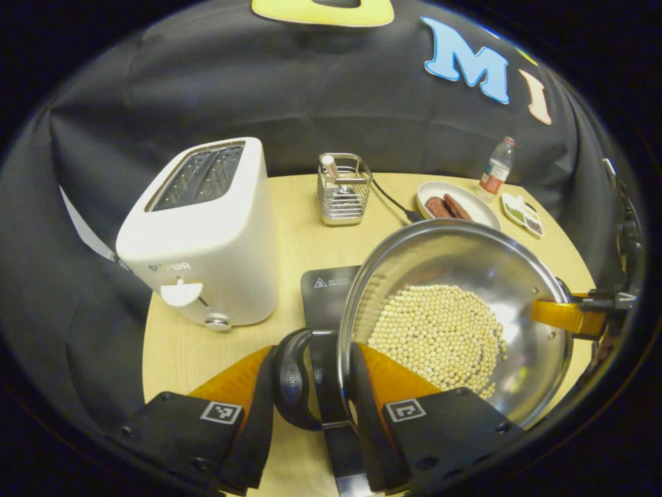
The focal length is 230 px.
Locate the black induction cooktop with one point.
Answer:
(332, 297)

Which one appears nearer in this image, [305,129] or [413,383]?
[413,383]

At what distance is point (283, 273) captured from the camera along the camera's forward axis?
0.157 metres

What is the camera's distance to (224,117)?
184 mm

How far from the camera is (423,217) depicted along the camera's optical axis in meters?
0.221

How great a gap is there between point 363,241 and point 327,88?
0.194m

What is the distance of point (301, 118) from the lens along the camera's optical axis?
20.8 cm

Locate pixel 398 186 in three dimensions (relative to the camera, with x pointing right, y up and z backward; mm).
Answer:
(87, 88, -262)

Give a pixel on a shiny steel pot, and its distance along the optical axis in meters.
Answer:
[476,276], 0.166 meters

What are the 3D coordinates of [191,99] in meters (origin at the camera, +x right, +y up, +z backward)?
(-0.147, 0.190, -0.151)

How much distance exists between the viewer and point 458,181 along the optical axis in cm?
30.1

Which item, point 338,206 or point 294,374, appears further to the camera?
point 338,206

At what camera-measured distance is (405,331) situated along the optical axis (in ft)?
0.481

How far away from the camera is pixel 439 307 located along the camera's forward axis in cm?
15.9

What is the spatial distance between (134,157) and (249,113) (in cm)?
17.2

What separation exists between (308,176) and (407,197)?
0.124 m

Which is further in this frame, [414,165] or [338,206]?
[414,165]

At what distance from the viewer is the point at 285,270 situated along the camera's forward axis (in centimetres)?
15.9

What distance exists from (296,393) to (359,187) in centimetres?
17.8
